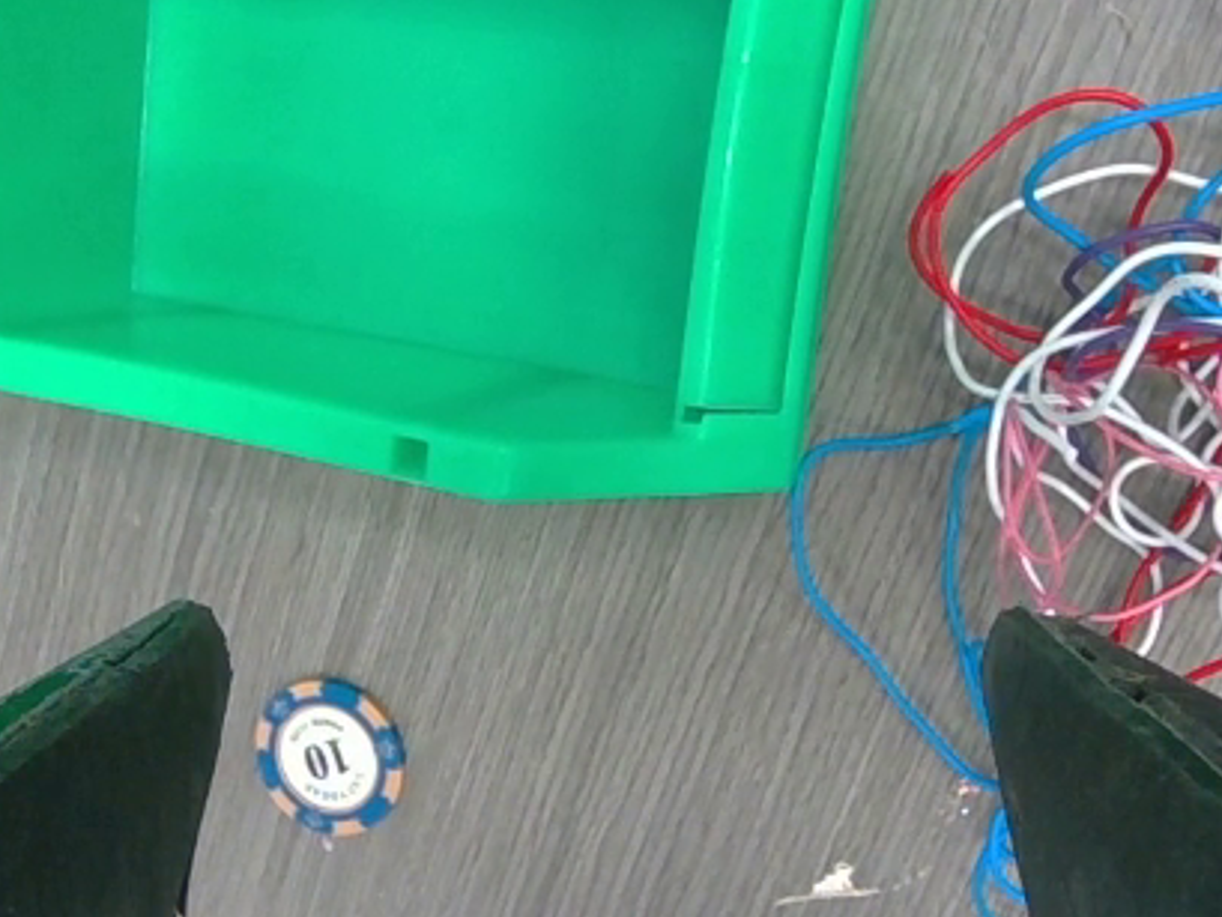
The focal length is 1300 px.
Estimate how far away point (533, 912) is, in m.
0.312
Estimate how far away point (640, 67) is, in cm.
27.0
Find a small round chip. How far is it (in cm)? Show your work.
Position in the image: (327, 739)
Edge pixels: (331, 679), (331, 834)
Size in pixels = 834 − 679 = 155 px
Real size ≈ 4.0 cm
Distance from the camera = focal length × real size ÷ size in pixels = 1300 × 4.0 ÷ 155 = 33.5 cm
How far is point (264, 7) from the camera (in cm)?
29.1
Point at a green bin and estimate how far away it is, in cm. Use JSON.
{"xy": [354, 37], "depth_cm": 28.6}
